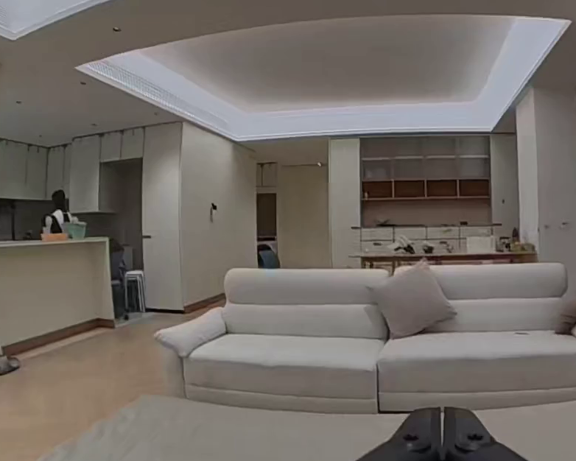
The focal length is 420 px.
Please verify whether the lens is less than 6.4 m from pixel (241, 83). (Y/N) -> Y
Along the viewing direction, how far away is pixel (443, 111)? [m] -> 5.226
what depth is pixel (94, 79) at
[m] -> 3.599
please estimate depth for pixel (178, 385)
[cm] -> 244.2
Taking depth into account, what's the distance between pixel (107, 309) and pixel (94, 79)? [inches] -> 93.4
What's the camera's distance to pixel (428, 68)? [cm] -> 396.6
